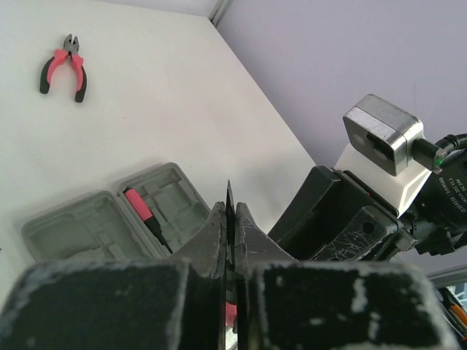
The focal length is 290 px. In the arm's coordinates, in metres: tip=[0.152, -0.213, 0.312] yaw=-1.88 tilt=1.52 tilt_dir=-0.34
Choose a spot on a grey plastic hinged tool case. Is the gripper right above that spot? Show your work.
Grey plastic hinged tool case: at (99, 226)
Spot straight below the gripper: (105, 312)
Error right in the image ≈ -0.037 m
Error up in the image ≈ 0.108 m
Image right, in the arm's axes = (cos(yaw), sin(yaw)) = (cos(-1.88), sin(-1.88)) = (-0.304, -0.953)
Image up, in the arm's axes = (-sin(yaw), cos(yaw)) = (0.953, -0.304)
Move = error right × image right + error up × image up = -0.037 × (-0.304, -0.953) + 0.108 × (0.953, -0.304) = (0.114, 0.002) m
Goal = tip + move = (0.152, -0.213) + (0.114, 0.002) = (0.266, -0.211) m
Distance to move = √(0.114² + 0.002²) = 0.114 m
Lined up (within 0.02 m)? 0.114 ≥ 0.02, so no
